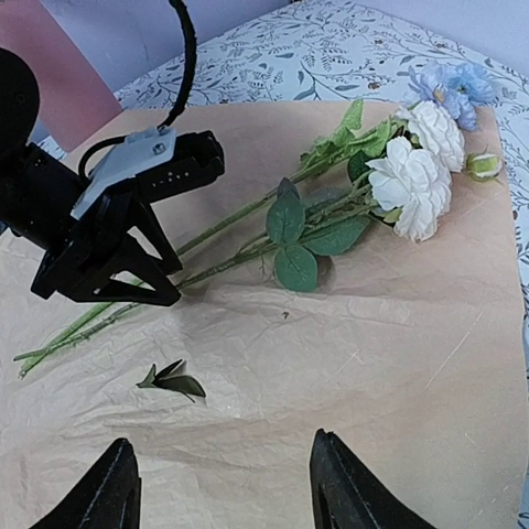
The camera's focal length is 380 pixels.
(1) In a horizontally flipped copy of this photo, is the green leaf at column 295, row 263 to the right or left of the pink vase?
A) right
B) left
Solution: B
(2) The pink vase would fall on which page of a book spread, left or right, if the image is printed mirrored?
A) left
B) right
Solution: B
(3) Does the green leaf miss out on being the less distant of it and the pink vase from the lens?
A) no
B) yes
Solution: A
